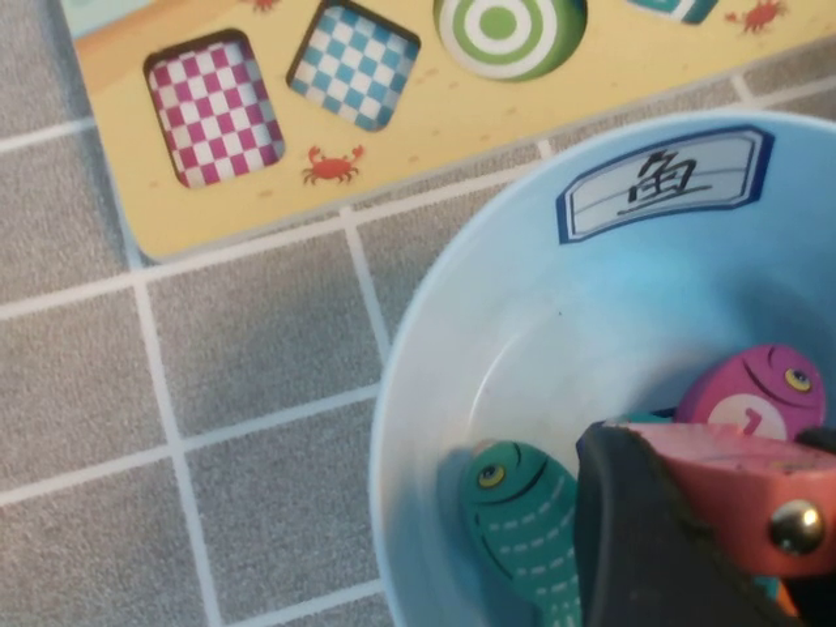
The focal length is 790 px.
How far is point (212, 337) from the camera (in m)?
0.173
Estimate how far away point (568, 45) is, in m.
0.186
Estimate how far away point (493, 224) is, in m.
0.131
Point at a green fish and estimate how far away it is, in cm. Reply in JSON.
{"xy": [523, 523], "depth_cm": 14.9}
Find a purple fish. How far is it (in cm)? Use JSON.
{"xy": [758, 399], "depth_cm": 15.3}
